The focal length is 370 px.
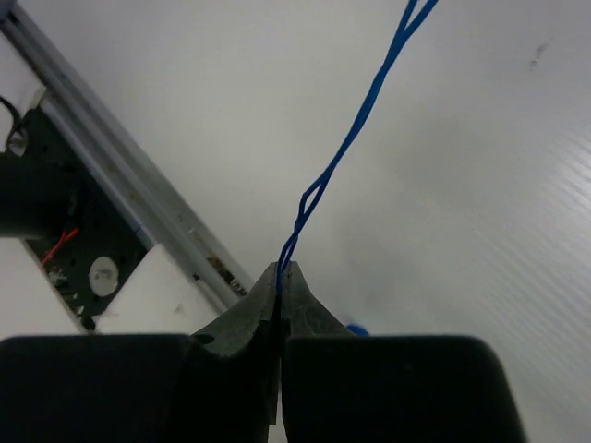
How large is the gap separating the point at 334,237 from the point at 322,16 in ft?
0.444

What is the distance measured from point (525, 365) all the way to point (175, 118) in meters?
0.260

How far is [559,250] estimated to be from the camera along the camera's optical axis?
16.1 centimetres

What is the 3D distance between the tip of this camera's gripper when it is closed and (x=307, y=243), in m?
0.067

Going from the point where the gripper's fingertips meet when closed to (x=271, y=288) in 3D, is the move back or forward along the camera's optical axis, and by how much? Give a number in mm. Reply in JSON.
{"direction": "back", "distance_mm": 38}

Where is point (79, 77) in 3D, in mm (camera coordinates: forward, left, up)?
(321, 193, 130)

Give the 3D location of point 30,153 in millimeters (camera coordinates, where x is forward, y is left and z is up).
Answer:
(327, 241, 64)

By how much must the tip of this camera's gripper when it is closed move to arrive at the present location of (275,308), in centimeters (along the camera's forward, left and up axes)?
(-5.3, 0.0, -0.3)

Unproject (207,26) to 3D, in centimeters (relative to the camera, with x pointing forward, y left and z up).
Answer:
(26.0, 6.5, 14.2)

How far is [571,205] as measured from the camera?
160 mm

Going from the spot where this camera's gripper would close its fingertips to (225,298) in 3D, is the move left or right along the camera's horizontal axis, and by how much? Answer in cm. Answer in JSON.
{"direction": "left", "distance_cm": 4.1}

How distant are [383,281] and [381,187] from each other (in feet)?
0.164

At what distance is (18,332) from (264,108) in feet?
1.017

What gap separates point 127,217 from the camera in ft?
0.906

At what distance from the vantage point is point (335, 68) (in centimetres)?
21.5

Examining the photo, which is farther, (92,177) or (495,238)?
(92,177)

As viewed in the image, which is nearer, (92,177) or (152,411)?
(152,411)

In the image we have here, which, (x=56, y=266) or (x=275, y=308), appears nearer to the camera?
(x=275, y=308)

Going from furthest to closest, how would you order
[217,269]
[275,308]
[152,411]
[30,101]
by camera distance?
[30,101] > [217,269] > [275,308] > [152,411]

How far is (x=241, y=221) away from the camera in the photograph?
23.5 cm

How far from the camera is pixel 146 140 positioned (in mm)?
278

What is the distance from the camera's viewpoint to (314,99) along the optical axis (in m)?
0.219

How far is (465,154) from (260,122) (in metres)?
0.124

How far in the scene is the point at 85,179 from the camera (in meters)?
0.293

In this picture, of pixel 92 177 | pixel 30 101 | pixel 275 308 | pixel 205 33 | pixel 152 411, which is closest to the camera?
pixel 152 411

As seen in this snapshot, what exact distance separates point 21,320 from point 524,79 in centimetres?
42.2

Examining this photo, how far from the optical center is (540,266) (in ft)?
0.537
